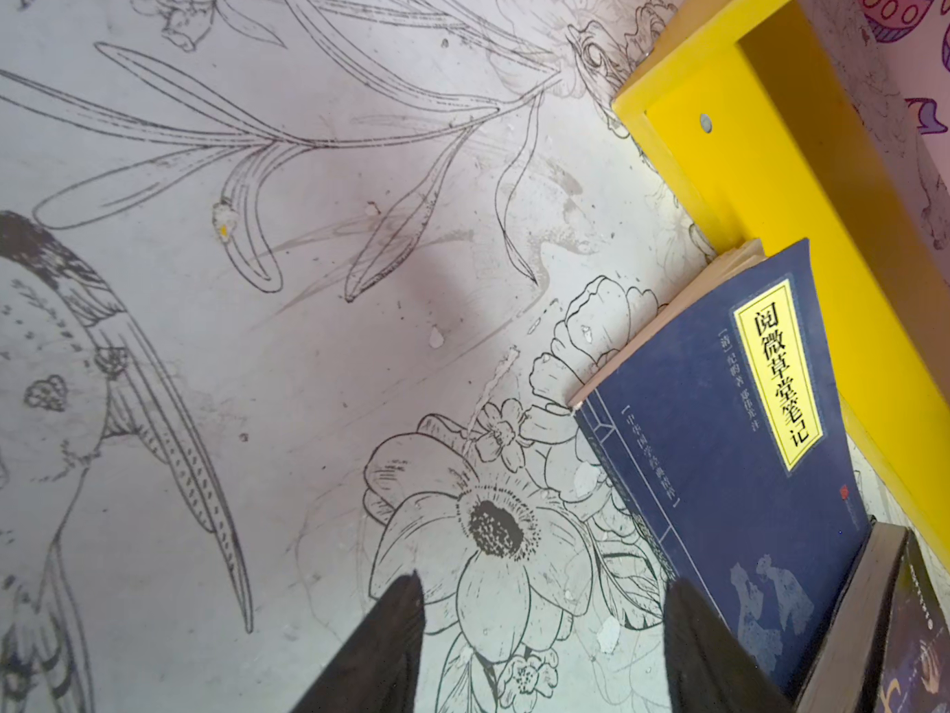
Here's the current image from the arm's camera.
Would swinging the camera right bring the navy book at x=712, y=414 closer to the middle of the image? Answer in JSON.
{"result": "yes"}
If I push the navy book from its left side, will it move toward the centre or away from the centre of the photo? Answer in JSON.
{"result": "away from the centre"}
